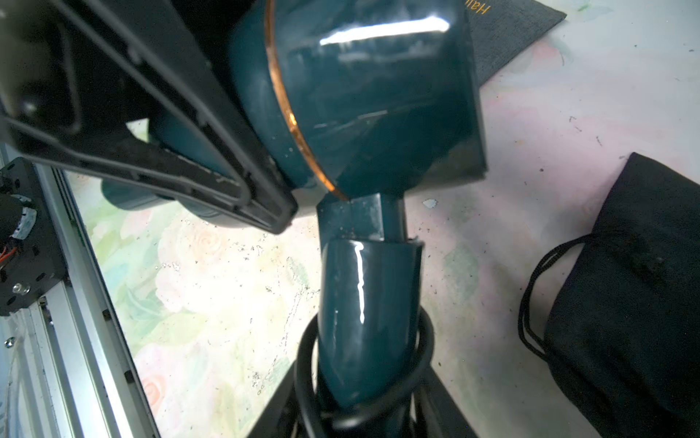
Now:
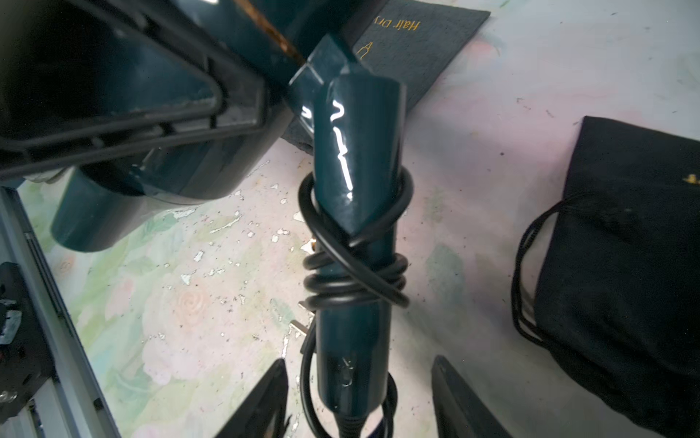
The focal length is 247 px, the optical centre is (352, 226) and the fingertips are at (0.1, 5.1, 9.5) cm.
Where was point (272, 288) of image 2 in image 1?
[290, 247]
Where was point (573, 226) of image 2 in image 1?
[599, 260]
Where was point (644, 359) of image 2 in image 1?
[644, 395]
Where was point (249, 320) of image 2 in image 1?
[264, 272]
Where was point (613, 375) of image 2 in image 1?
[609, 400]
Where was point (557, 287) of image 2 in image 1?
[572, 312]
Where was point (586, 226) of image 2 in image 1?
[613, 263]
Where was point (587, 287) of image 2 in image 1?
[603, 320]
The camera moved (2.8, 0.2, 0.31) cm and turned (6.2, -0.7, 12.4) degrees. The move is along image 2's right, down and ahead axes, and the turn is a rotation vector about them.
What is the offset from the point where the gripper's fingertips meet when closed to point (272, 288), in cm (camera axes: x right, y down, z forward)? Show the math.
In image 1: (290, 247)
Lens distortion: small
With the camera's turn undone = (290, 247) rotated by (-6.2, 0.7, -12.4) degrees = (301, 287)
Parallax in x = 301 - 272 = 29 px
Pixels from centre = 301 - 352 = -51 px
Depth = (focal length · move right - pixels from centre · move ahead) / parallax = (247 · 2.8 - (-51) · 0.31) / 29 = (691.6 - (-15.81)) / 29 = 707.41 / 29 = 24.4 cm
Right of the camera ≈ -8.0 cm
Down from the camera ≈ 5.7 cm
From the fingertips = (right, down, depth) - fingertips = (-8.0, 5.7, 24.4) - (0.1, 5.1, 9.5) = (-8.1, 0.6, 14.9) cm
Is that point where the fingertips would close? no
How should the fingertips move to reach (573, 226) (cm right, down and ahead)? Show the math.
In image 1: (599, 260)
Lens distortion: small
With the camera's turn undone = (599, 260) rotated by (-6.2, 0.7, -12.4) degrees = (612, 232)
Parallax in x = 612 - 573 = 39 px
Pixels from centre = 612 - 352 = 260 px
Depth = (focal length · move right - pixels from centre · move ahead) / parallax = (247 · 2.8 - 260 · 0.31) / 39 = (691.6 - 80.6) / 39 = 611 / 39 = 15.7 cm
Right of the camera = (x - centre x) · depth / focal length = (573 - 352) · 15.7 / 247 = 14.0 cm
Down from the camera = (y - centre y) · depth / focal length = (226 - 226) · 15.7 / 247 = 0.0 cm
From the fingertips = (right, down, depth) - fingertips = (14.0, 0.0, 15.7) - (0.1, 5.1, 9.5) = (13.9, -5.1, 6.2) cm
Is that point where the fingertips would close? no
